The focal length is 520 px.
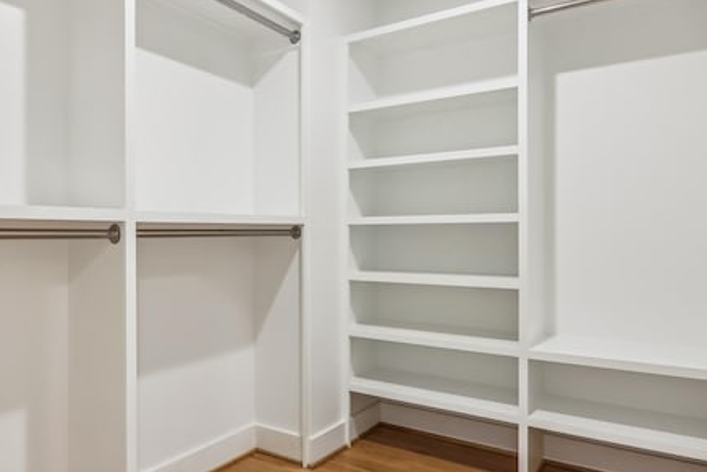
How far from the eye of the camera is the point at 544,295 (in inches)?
94.9

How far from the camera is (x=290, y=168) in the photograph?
2.46m

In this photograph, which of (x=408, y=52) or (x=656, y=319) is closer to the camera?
(x=656, y=319)

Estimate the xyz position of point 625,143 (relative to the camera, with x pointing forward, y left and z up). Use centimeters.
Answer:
(231, -119, 41)

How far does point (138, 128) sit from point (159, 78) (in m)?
0.24

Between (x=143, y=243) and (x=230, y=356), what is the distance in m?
0.71

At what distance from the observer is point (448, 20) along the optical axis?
2.39m

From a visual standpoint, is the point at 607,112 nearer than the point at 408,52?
Yes

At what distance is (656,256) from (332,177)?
1.49 meters

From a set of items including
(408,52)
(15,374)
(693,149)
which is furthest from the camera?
(408,52)

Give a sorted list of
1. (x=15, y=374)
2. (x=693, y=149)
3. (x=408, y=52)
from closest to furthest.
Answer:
(x=15, y=374), (x=693, y=149), (x=408, y=52)

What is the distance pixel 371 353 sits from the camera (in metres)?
2.89

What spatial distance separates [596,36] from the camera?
2372mm

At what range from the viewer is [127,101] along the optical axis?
1589 millimetres

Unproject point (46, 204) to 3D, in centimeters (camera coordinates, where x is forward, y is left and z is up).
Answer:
(173, 105, 11)

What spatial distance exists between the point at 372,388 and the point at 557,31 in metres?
1.92

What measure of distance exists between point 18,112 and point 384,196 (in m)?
1.80

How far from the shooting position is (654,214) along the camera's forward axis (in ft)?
7.38

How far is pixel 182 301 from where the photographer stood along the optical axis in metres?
2.21

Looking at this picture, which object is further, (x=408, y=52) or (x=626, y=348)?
(x=408, y=52)

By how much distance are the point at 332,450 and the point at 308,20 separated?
205 centimetres

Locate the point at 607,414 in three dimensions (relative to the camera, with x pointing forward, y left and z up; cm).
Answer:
(221, -107, -75)

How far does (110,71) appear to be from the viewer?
1.63 metres
